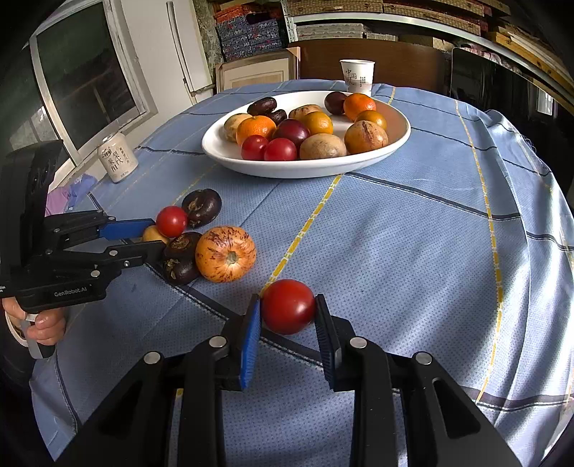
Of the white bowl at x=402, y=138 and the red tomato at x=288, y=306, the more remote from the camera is the white bowl.
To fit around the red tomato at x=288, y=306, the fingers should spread 2.9 cm.
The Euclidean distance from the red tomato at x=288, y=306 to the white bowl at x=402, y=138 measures 18.3 cm.
